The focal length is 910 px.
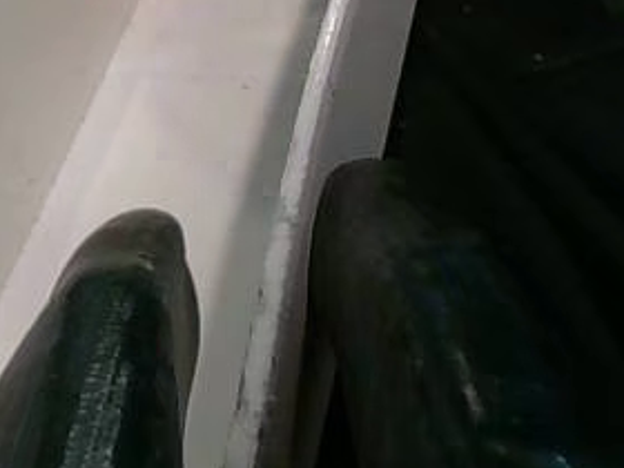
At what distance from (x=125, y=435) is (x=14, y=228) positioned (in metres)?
0.094

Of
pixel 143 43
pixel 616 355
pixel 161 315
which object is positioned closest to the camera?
pixel 161 315

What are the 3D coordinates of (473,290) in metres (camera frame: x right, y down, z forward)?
(0.012, 0.004, 0.072)

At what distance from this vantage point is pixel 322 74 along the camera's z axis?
0.110m

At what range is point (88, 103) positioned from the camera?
170 millimetres

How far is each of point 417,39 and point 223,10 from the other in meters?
0.045

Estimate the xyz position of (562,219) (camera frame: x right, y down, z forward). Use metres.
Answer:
(0.034, -0.002, 0.132)

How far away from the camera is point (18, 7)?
5.78 inches

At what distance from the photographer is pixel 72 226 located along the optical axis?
0.488ft

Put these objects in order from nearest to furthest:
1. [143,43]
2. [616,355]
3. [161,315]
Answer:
[161,315] → [616,355] → [143,43]

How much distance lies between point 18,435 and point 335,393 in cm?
5.1

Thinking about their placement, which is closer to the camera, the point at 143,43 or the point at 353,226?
the point at 353,226

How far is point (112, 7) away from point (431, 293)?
0.126 metres

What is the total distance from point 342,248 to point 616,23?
87mm

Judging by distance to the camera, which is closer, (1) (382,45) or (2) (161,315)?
(2) (161,315)

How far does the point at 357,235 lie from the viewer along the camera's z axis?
0.081 m

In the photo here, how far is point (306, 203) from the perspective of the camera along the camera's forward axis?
9.4cm

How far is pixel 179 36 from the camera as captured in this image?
177mm

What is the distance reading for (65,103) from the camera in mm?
163

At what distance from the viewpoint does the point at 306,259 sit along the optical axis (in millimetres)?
91

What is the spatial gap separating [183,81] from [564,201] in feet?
0.240

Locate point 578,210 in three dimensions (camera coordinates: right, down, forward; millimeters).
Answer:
(36, -4, 132)
